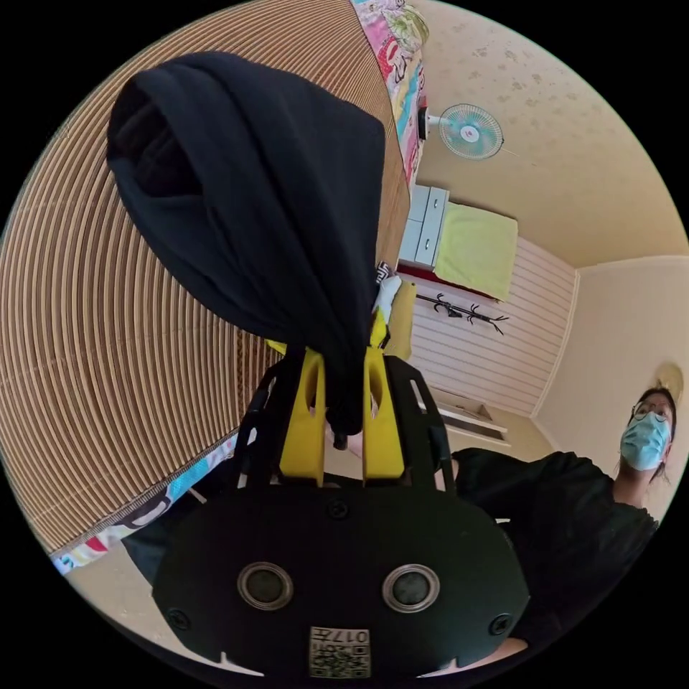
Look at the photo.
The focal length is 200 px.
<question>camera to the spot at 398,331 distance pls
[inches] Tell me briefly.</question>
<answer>Estimated at 34.8 in.</answer>
